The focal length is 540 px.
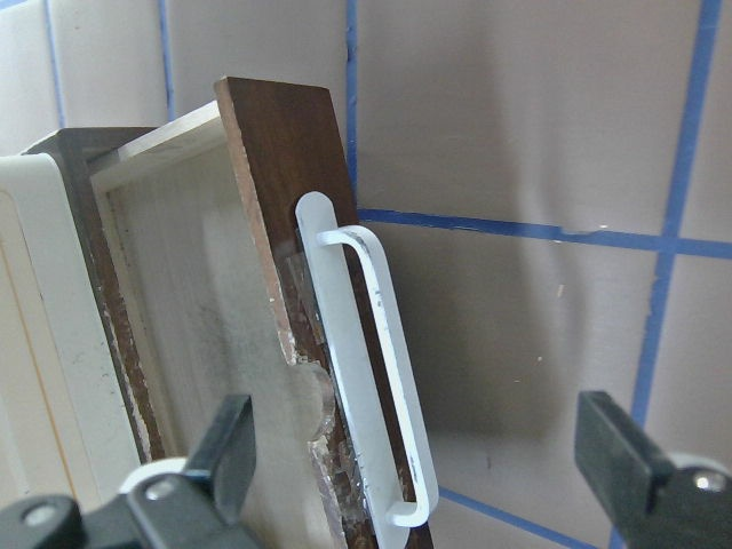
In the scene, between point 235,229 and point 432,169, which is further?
point 432,169

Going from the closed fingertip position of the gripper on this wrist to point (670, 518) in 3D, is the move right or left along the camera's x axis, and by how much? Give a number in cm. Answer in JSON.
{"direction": "right", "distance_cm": 3.7}

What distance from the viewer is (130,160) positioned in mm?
323

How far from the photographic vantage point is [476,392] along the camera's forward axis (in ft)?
1.390

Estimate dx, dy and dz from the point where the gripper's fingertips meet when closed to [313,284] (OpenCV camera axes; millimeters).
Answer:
(-42, -33, 109)

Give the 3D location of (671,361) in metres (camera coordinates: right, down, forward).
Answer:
(0.187, 0.057, 0.337)

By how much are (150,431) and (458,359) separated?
0.228 meters

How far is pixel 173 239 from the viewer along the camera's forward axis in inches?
15.28

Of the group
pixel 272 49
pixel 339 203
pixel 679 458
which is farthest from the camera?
pixel 272 49

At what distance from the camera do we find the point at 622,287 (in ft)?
1.123

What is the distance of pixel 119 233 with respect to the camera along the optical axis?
0.385 m

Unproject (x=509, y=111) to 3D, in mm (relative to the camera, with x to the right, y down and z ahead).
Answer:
(89, -107, 356)

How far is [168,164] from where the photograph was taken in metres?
0.357

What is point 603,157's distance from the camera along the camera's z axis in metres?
0.330

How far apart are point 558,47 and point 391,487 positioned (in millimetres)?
279

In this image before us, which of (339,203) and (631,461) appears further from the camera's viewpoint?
(339,203)

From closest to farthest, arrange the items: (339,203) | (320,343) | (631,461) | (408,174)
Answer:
(631,461), (320,343), (339,203), (408,174)

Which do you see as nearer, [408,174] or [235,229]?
[235,229]

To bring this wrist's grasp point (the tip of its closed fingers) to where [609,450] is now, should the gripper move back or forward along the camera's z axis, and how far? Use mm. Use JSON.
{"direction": "back", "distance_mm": 37}

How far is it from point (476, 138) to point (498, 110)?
24mm

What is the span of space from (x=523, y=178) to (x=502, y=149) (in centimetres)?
2.5

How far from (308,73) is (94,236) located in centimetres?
22.3

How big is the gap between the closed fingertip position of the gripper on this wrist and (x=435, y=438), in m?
0.319

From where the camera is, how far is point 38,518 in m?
0.089

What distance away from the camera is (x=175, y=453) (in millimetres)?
346

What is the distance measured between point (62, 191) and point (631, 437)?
1.009 ft

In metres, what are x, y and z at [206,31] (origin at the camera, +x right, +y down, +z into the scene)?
(-0.157, -0.224, 0.496)
